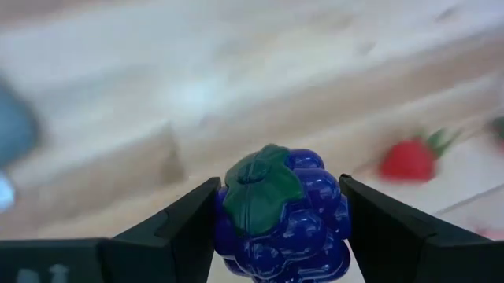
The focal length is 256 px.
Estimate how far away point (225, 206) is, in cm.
8.0
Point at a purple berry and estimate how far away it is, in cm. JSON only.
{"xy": [283, 214], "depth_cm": 7.3}
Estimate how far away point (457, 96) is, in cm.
20.5
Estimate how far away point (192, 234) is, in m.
0.070
